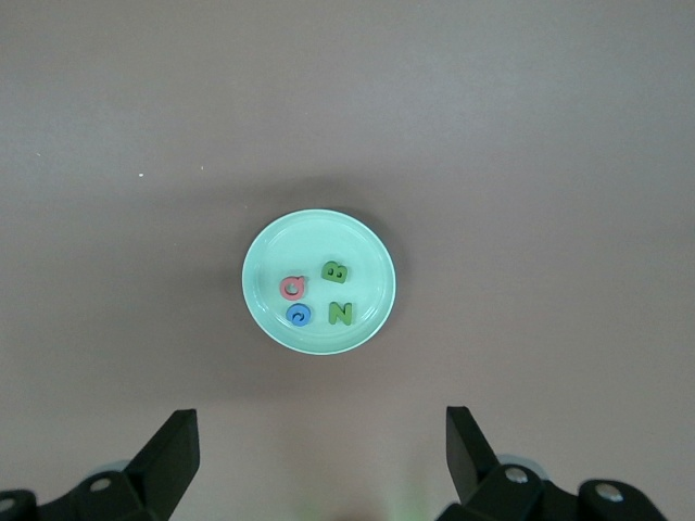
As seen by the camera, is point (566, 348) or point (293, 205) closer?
point (293, 205)

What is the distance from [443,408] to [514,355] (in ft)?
0.420

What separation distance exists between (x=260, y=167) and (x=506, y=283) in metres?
0.352

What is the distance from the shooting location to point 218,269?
56.7 cm

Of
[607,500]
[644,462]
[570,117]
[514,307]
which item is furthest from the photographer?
[644,462]

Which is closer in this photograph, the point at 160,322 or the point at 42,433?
the point at 160,322

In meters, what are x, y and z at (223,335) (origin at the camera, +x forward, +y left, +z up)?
(0.595, 0.180, -0.105)

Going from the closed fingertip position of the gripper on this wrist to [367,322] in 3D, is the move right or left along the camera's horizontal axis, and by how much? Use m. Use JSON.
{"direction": "right", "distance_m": 0.034}

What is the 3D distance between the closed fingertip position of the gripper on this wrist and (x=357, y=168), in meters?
0.398

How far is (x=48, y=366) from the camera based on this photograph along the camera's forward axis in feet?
2.046

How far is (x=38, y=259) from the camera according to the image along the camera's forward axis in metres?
0.575

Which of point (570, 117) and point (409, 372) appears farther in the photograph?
point (409, 372)

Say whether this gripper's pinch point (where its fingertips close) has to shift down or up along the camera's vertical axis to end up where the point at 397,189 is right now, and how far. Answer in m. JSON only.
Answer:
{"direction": "up", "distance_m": 0.151}

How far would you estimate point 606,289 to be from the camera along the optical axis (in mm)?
548

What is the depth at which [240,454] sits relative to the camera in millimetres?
653

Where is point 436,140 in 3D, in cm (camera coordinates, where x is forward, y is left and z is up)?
(50.7, -10.4, 14.7)

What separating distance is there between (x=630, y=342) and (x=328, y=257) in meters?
0.427

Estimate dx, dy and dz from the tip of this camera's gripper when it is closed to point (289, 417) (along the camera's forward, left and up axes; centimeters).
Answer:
(46.5, 8.0, -17.3)

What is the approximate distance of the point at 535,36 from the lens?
46.9 centimetres

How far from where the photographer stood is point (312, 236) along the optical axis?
0.544 meters

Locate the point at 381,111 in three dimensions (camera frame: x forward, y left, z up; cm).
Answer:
(50.0, -3.8, 18.0)

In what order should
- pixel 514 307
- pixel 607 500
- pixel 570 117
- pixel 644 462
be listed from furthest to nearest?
pixel 644 462 → pixel 514 307 → pixel 570 117 → pixel 607 500

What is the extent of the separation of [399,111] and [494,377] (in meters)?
0.384

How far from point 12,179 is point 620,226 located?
30.91 inches

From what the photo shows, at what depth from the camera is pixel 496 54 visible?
18.76 inches

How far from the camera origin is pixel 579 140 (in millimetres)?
498
